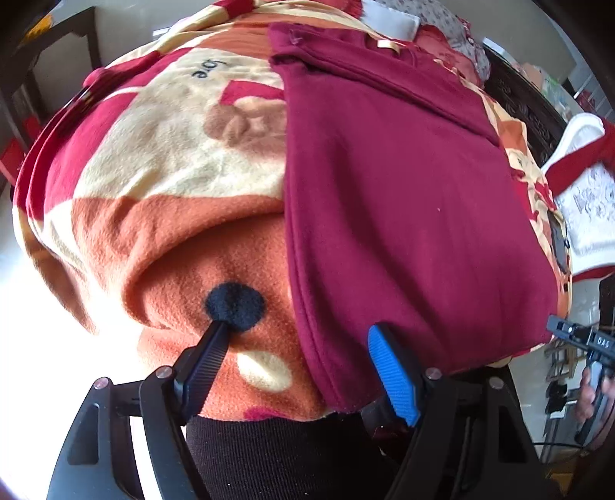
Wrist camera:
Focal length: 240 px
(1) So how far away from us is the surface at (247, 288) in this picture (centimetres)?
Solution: 11.5 centimetres
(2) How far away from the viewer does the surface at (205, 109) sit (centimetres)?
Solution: 16.1 centimetres
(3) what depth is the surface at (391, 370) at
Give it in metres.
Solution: 0.082 metres
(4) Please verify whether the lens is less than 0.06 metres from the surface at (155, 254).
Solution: No
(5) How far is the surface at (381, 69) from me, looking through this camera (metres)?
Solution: 0.234 metres
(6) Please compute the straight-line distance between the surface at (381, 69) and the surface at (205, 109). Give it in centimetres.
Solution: 25.3 centimetres
